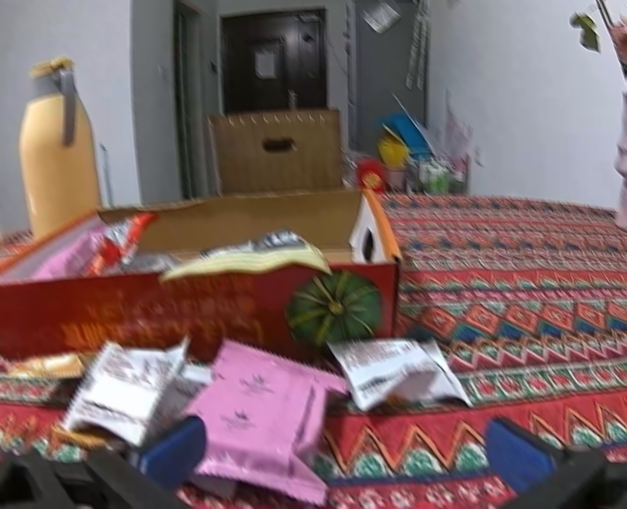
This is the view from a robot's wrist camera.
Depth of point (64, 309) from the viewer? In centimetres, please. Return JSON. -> {"estimate_cm": 26.0}
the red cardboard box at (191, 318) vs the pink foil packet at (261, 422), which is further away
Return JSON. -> {"estimate": "red cardboard box"}
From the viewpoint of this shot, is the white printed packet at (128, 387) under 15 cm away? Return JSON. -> {"estimate": false}
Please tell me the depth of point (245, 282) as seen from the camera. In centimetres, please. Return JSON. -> {"estimate_cm": 24.9}
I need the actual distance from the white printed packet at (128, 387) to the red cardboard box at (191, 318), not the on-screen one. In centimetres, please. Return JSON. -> {"estimate_cm": 6.7}
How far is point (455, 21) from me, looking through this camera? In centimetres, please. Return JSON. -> {"estimate_cm": 201.6}
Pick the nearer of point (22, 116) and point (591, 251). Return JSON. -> {"estimate": "point (591, 251)"}
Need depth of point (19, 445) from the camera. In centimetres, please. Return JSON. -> {"estimate_cm": 19.3}
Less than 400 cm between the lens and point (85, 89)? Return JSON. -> {"estimate": true}
